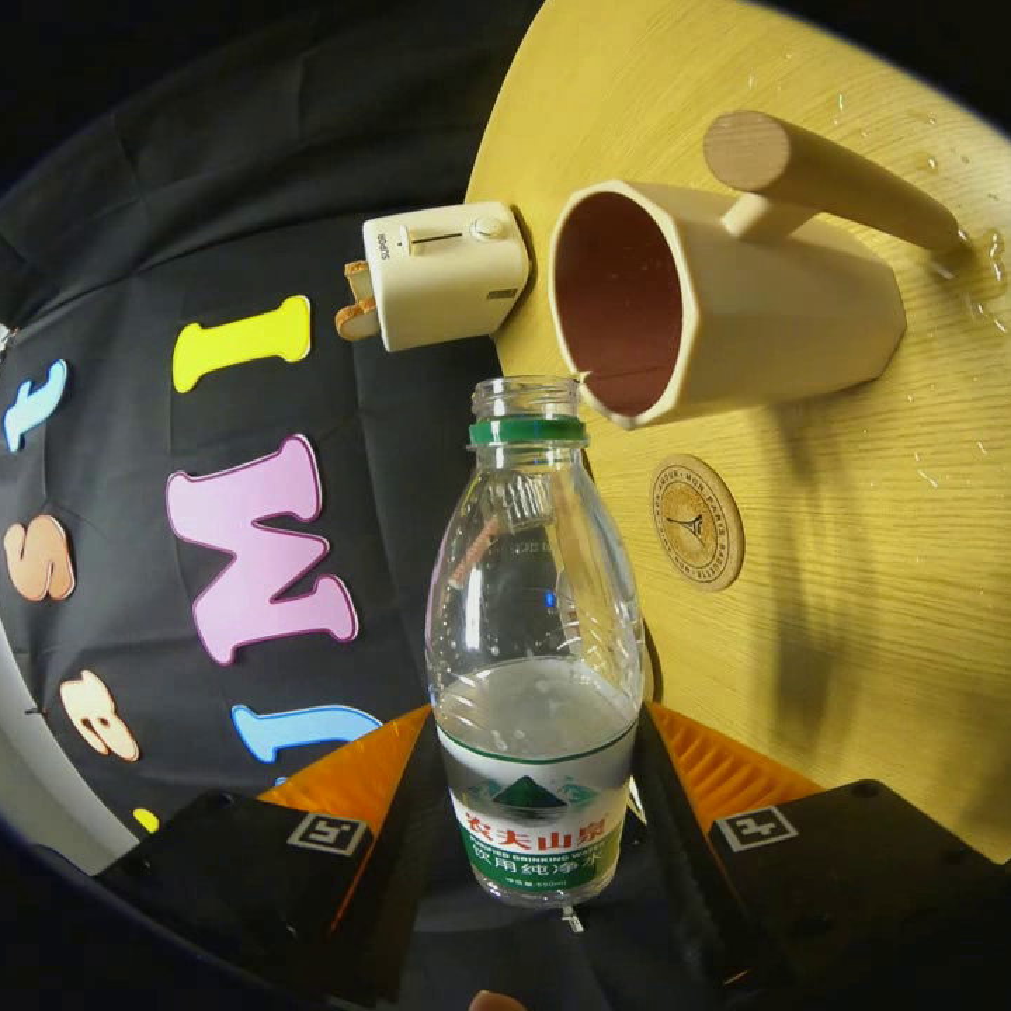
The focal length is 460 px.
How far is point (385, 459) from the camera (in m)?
0.658
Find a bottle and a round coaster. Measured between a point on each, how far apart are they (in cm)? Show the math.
Bottle: pixel (537, 633), depth ≈ 10.5 cm
Round coaster: pixel (698, 528), depth ≈ 28.0 cm
Offset across the image ≈ 10.1 cm
Depth offset = 28.0 − 10.5 = 17.5 cm
Distance = √(offset across the image² + depth offset²) = √(10.1² + 17.5²) = 20.2 cm
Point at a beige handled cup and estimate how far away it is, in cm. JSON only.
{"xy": [723, 296], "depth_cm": 8.1}
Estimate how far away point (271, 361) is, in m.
0.636
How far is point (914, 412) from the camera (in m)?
0.121
